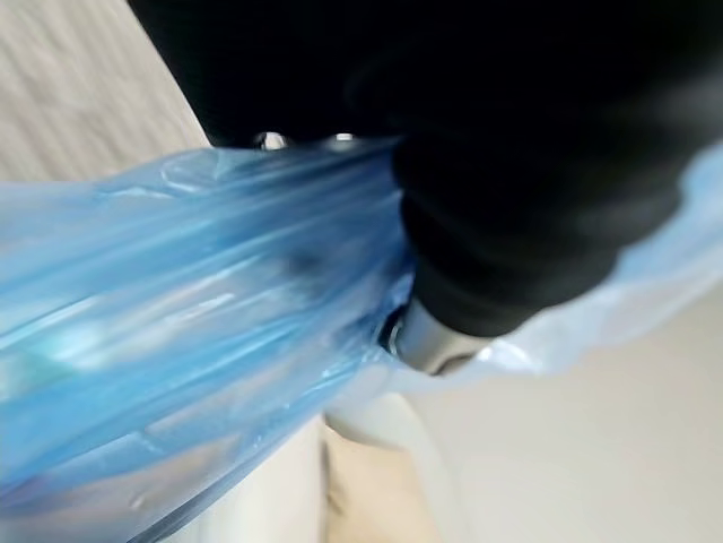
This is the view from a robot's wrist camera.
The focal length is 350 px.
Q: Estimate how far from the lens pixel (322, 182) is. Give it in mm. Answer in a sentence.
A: The distance from the camera to pixel (322, 182) is 97 mm.
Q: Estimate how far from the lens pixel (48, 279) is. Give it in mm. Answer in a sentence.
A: The distance from the camera to pixel (48, 279) is 100 mm.
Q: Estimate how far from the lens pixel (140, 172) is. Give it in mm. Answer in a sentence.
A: The distance from the camera to pixel (140, 172) is 117 mm.
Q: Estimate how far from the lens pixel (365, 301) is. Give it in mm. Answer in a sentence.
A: The distance from the camera to pixel (365, 301) is 99 mm.
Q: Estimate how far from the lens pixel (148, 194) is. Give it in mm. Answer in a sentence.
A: The distance from the camera to pixel (148, 194) is 105 mm.
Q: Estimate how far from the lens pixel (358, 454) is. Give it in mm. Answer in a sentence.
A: The distance from the camera to pixel (358, 454) is 879 mm.
